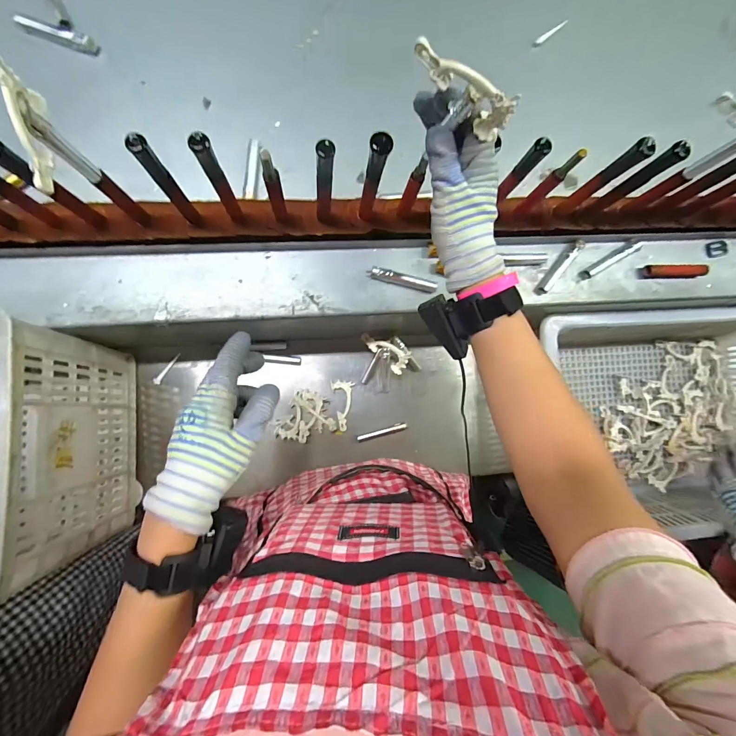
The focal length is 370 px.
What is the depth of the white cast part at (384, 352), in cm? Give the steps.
Opposite edges: (368, 366), (414, 366)
Real size ≈ 7.7 cm
Size in the image = 414 - 368 = 46 px
Distance = focal length * real size / size in the image = 370 * 7.7 / 46 = 61.9 cm
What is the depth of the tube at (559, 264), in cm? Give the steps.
Opposite edges: (580, 239), (536, 294)
Real size ≈ 9.9 cm
Size in the image = sqrt((580 - 536)^2 + (294 - 239)^2) = 70 px
Distance = focal length * real size / size in the image = 370 * 9.9 / 70 = 52.3 cm
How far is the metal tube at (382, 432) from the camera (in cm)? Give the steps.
Opposite edges: (356, 440), (407, 425)
Real size ≈ 9.6 cm
Size in the image = sqrt((407 - 356)^2 + (440 - 425)^2) = 53 px
Distance = focal length * real size / size in the image = 370 * 9.6 / 53 = 67.0 cm
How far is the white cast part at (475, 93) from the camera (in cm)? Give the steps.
Opposite edges: (414, 49), (513, 113)
Real size ≈ 8.9 cm
Size in the image = sqrt((513 - 414)^2 + (113 - 49)^2) = 118 px
Distance = focal length * real size / size in the image = 370 * 8.9 / 118 = 27.9 cm
